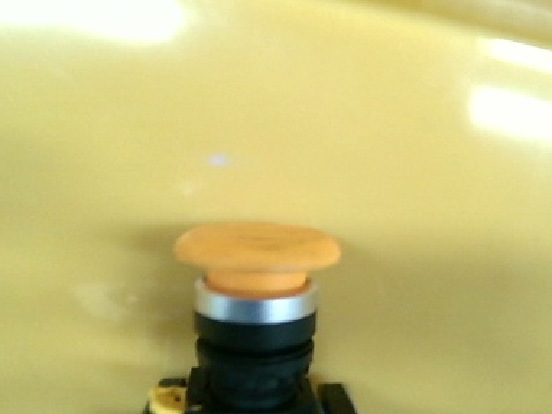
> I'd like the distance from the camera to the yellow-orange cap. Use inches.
5.3
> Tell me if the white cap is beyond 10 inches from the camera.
not in frame
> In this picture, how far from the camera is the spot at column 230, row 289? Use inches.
5.2
